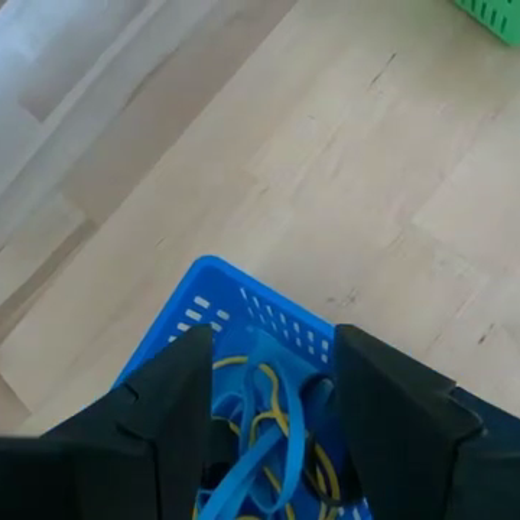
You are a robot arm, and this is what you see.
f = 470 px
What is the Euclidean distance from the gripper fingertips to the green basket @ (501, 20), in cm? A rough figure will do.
About 23cm.

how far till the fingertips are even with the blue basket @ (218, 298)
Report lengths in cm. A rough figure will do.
About 11cm.

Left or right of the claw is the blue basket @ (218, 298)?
Left.

